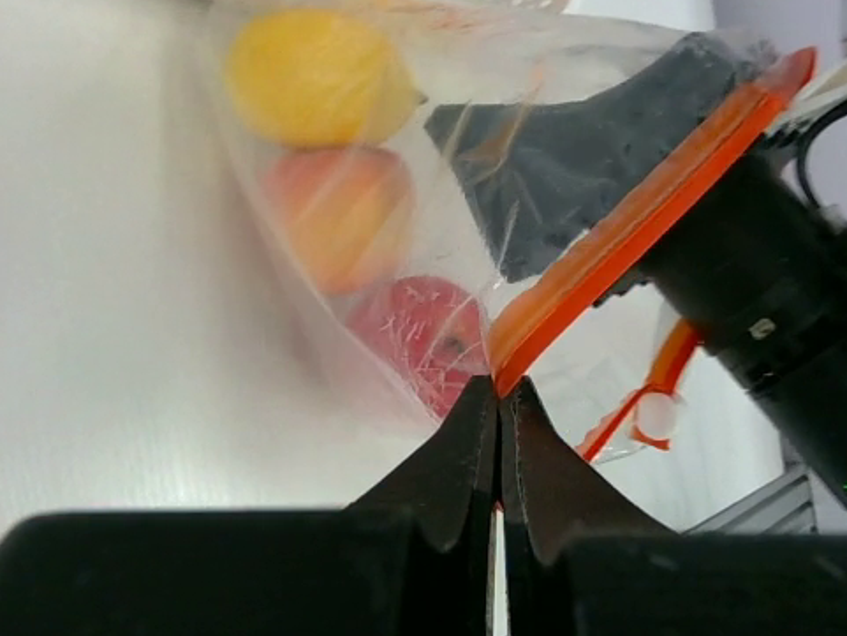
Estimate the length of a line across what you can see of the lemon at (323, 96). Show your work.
Actual size ≈ 6.2 cm
Edge pixels: (318, 12), (326, 145)
Size in the image = √((326 - 318)² + (145 - 12)²) = 133 px
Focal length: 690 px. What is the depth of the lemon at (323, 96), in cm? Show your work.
Depth = focal length · actual size / size in the image = 690 · 6.2 / 133 = 32.2 cm
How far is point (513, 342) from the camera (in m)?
0.132
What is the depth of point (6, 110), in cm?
28.4
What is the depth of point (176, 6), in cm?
34.0
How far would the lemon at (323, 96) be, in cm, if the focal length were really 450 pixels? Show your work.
Depth = focal length · actual size / size in the image = 450 · 6.2 / 133 = 21.0 cm
